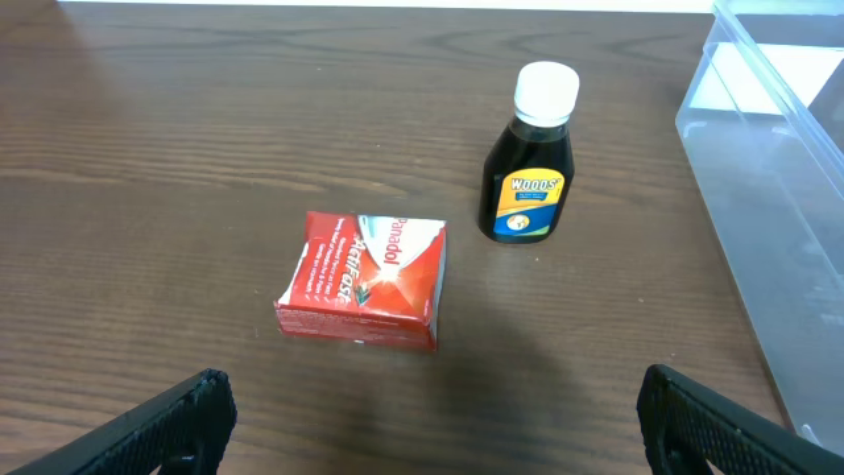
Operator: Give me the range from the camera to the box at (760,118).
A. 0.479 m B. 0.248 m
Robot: B.
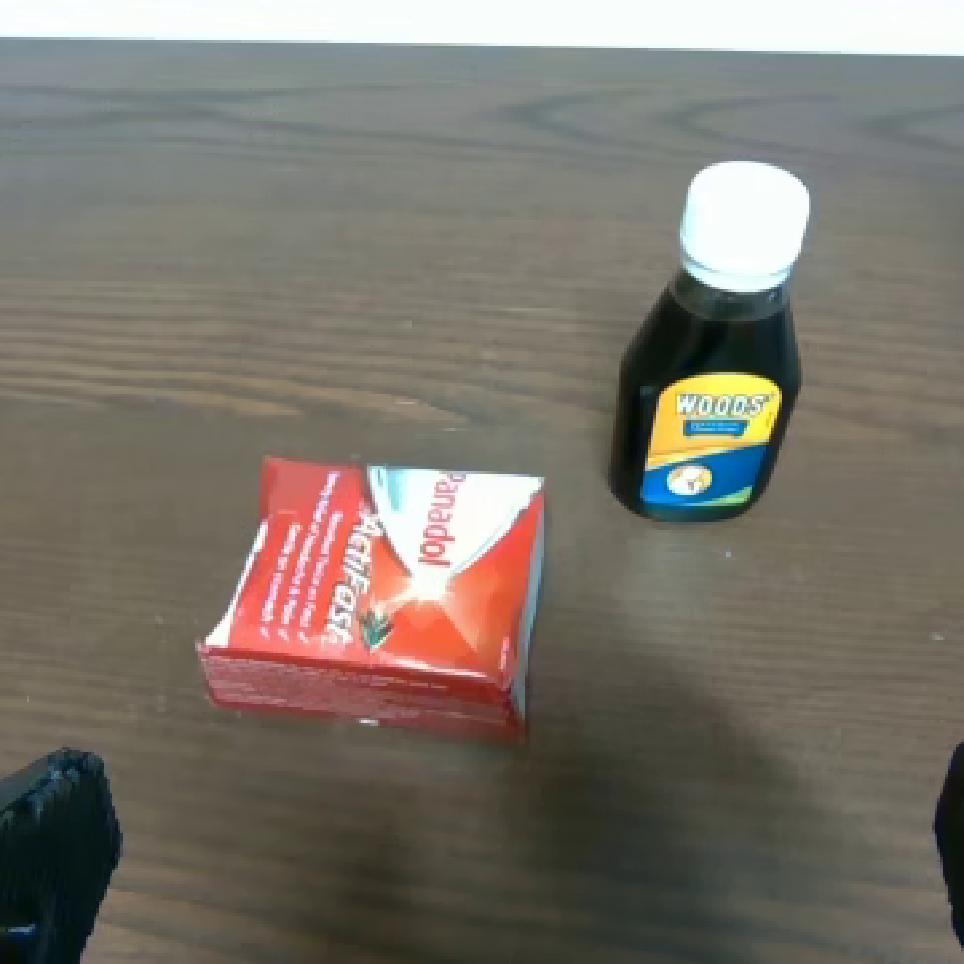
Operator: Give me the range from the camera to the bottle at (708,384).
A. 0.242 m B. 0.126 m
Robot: A.
